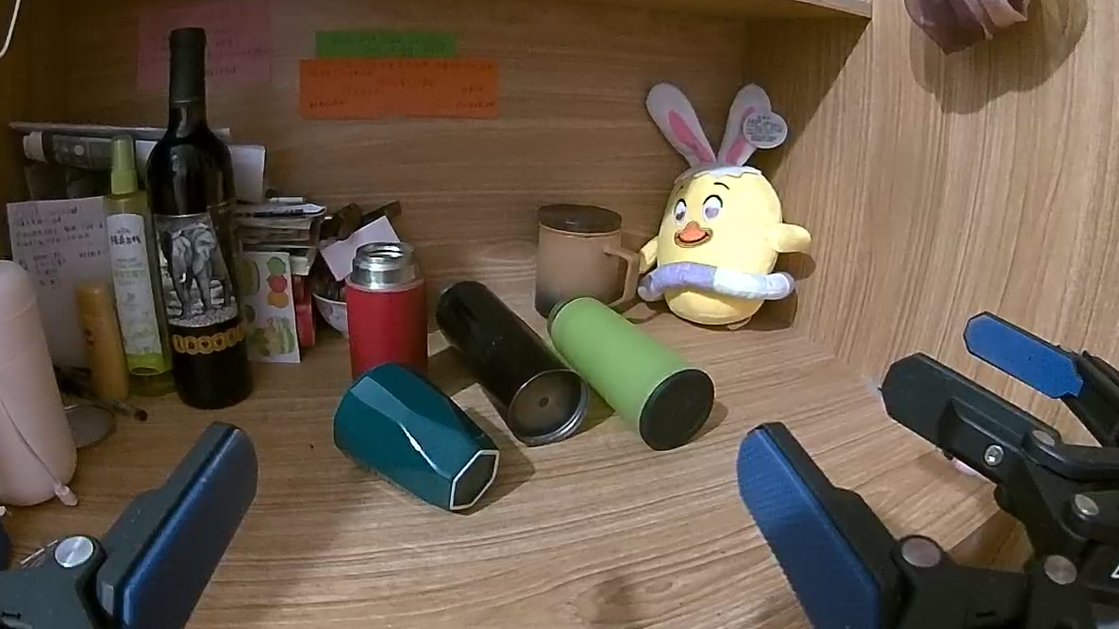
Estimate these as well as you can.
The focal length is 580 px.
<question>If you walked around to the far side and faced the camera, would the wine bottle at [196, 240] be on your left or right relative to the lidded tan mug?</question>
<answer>right</answer>
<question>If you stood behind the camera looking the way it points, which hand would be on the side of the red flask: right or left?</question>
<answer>left</answer>
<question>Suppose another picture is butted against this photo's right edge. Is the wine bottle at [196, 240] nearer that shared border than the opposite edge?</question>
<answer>no</answer>
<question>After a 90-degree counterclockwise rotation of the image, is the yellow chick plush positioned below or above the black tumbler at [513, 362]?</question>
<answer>above</answer>
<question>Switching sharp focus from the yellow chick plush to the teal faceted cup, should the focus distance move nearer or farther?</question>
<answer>nearer</answer>
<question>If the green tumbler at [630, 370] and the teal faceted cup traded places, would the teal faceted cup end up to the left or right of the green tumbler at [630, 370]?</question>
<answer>right</answer>
